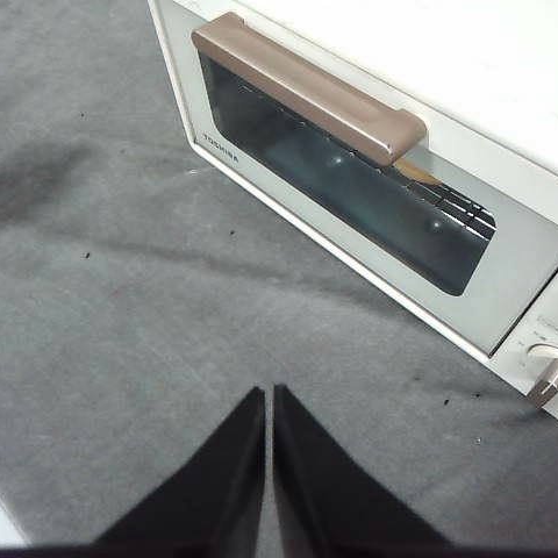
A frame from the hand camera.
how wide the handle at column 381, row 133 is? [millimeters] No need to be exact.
26 millimeters
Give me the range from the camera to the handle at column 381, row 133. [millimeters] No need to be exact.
238 millimeters
